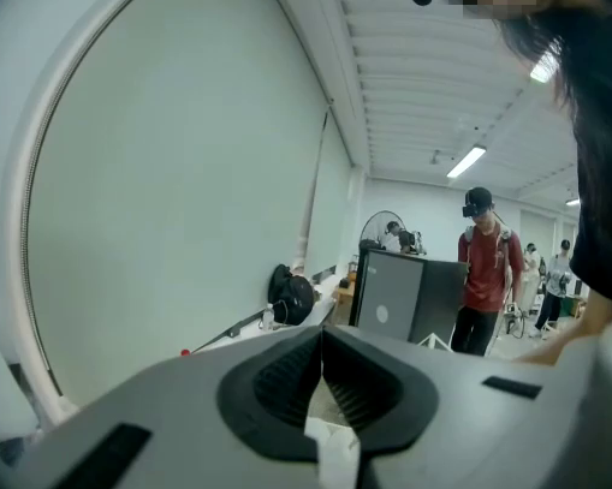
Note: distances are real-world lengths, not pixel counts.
What's the length of the vector from the spot at <275, 170> to the spot at <310, 97>?
=> 85 cm
Estimate the camera's range to the spot at <257, 227>.
=> 108 cm
From where this photo was taken, how far away is the spot at <177, 208>?
=> 58 cm
Which is nearer to us in this shot, the spot at <174, 162> or the spot at <357, 142>?
=> The spot at <174, 162>
Estimate how far from the lens the spot at <356, 173> is.
=> 320 cm
camera to the spot at <310, 97> distance pls
=> 131 cm
